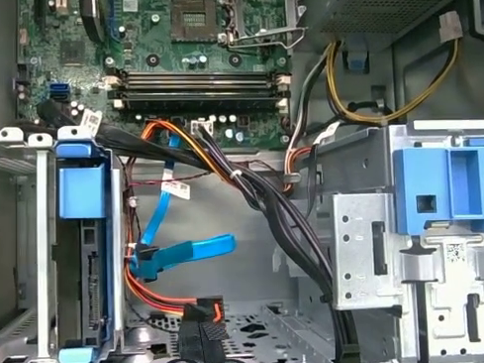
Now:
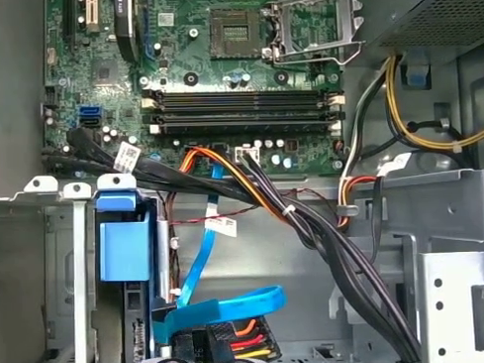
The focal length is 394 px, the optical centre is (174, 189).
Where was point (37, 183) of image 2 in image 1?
[4, 134]
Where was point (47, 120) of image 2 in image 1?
[19, 95]
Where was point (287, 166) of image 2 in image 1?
[239, 139]
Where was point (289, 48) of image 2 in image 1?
[242, 33]
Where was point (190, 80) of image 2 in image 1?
[152, 61]
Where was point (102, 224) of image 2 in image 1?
[61, 169]
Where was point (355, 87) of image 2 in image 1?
[302, 71]
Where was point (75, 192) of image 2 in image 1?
[38, 142]
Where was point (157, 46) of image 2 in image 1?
[122, 29]
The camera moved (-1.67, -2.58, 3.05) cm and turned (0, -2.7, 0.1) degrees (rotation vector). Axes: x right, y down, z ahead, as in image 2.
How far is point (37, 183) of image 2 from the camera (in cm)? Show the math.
In image 1: (4, 134)
Lens distortion: small
With the camera's turn undone = (4, 134) rotated by (0, 2.7, -0.1) degrees = (26, 135)
Parallax in y = 135 − 183 = -48 px
Pixels from centre = 135 − 189 = -54 px
Depth = (focal length × move down − pixels from centre × move ahead) / parallax = (394 × (-2.58) − (-54) × 3.05) / (-48) = (-1016.52 − (-164.7)) / (-48) = -851.82 / (-48) = 17.7 cm
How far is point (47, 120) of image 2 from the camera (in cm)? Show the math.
In image 1: (19, 95)
Lens distortion: small
With the camera's turn undone = (19, 95) rotated by (0, 2.7, -0.1) degrees = (40, 97)
Parallax in y = 97 − 120 = -23 px
Pixels from centre = 97 − 189 = -92 px
Depth = (focal length × move down − pixels from centre × move ahead) / parallax = (394 × (-2.58) − (-92) × 3.05) / (-23) = (-1016.52 − (-280.6)) / (-23) = -735.92 / (-23) = 32.0 cm
